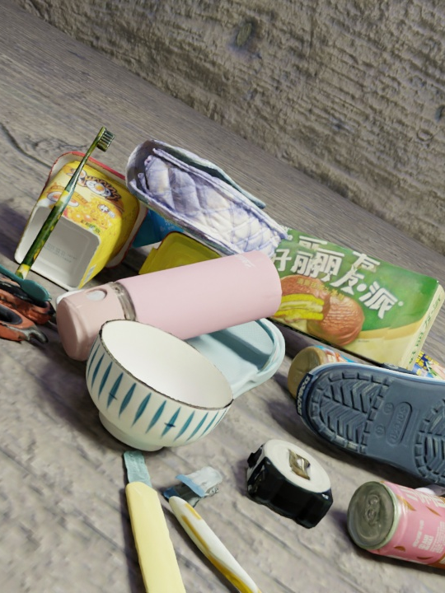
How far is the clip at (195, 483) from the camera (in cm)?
55.7
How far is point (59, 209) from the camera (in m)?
0.72
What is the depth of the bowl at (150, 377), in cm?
58.9
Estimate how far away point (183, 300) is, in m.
0.65
